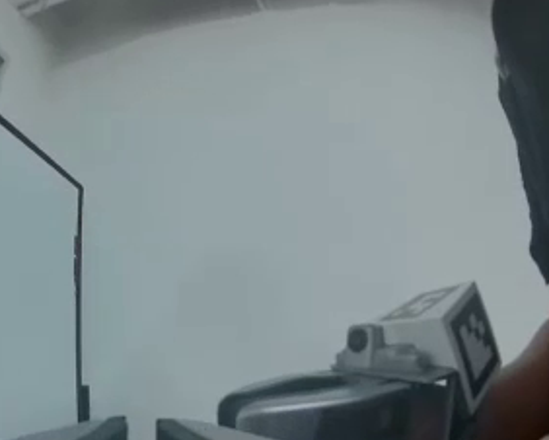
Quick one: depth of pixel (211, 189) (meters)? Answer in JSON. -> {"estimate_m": 0.978}
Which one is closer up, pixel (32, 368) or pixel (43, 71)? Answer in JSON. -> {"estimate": "pixel (32, 368)"}
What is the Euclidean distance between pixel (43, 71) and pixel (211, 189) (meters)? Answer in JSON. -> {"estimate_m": 1.144}
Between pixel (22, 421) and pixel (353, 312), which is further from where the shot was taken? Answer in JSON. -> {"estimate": "pixel (353, 312)"}
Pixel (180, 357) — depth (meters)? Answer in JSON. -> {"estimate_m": 0.753}
